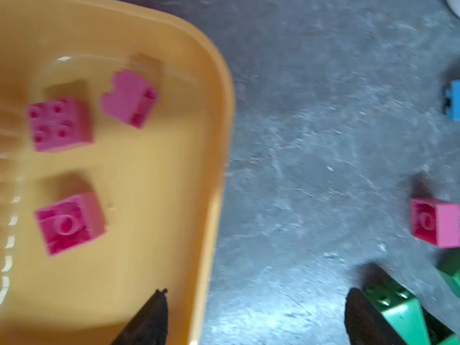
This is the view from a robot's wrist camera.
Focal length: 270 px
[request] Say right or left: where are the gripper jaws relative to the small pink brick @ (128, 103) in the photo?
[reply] right
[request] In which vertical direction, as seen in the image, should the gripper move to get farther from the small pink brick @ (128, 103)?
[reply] down
